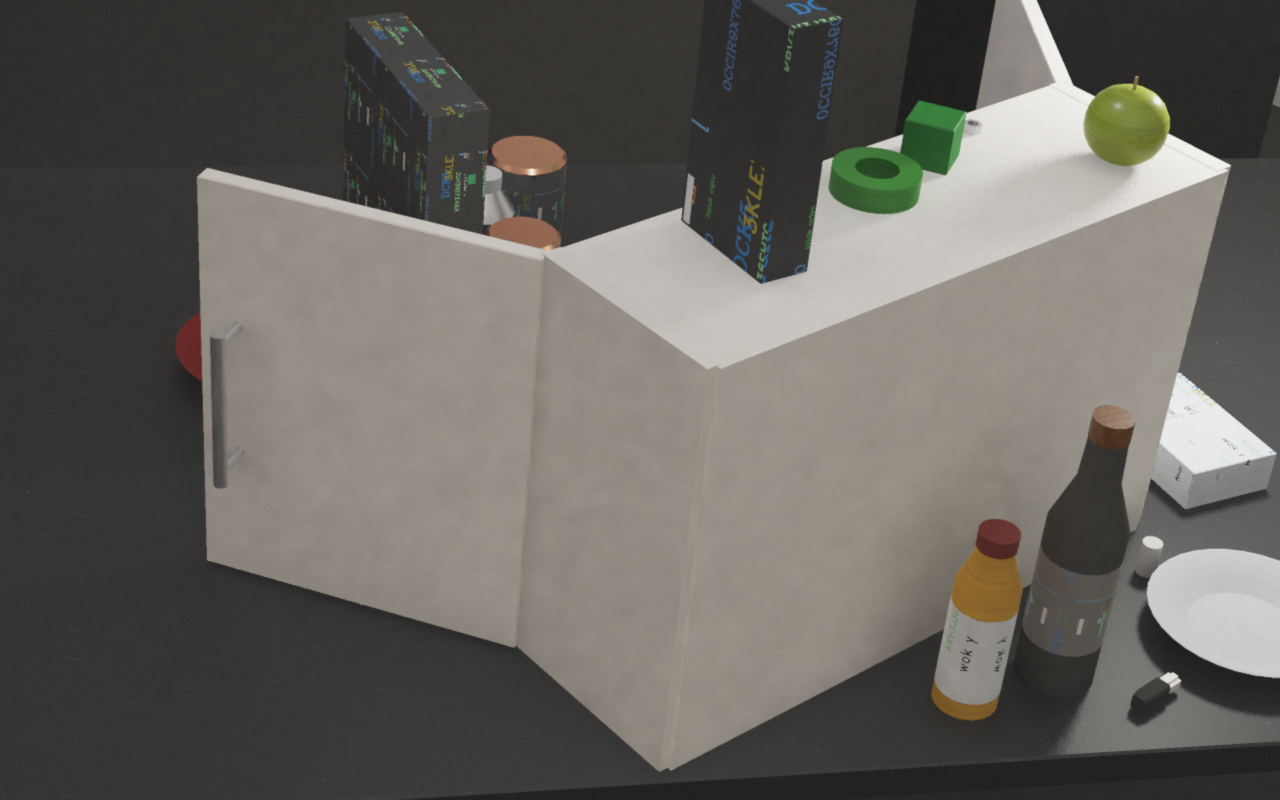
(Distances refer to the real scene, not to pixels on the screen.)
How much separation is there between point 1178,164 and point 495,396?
0.544 meters

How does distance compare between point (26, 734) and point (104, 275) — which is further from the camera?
point (104, 275)

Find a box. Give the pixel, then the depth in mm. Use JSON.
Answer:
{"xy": [1207, 451], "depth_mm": 1901}

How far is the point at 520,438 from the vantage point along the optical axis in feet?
5.136

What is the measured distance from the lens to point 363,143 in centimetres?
189.7

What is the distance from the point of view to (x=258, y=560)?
1.704 meters

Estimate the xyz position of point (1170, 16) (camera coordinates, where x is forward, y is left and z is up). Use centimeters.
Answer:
(311.4, -73.0, 52.8)

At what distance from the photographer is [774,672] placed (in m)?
1.602

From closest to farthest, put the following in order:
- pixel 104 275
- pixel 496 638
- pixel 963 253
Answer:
pixel 963 253, pixel 496 638, pixel 104 275

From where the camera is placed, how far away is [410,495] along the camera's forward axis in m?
1.624

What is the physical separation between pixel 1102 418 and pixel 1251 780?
1.145m

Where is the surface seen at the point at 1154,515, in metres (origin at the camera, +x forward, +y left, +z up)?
(1.882, -0.428, -0.096)

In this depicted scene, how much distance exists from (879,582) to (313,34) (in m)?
2.610

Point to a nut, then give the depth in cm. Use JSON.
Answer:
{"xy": [972, 127], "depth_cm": 169.0}

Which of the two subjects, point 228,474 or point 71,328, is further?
point 71,328

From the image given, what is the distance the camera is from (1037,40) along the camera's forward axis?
72.95 inches

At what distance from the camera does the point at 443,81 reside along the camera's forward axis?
5.894ft

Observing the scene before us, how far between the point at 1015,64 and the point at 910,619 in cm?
52.1

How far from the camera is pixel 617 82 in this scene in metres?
3.952
